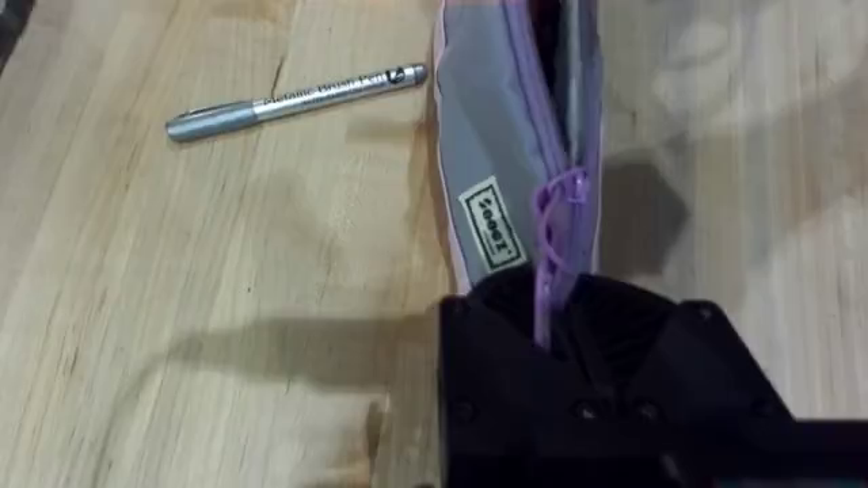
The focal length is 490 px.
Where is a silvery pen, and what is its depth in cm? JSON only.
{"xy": [293, 100], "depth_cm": 26.9}
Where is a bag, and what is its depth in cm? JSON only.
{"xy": [509, 149], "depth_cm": 18.7}
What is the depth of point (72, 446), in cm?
22.1
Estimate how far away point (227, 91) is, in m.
0.27
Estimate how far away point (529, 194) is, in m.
0.18
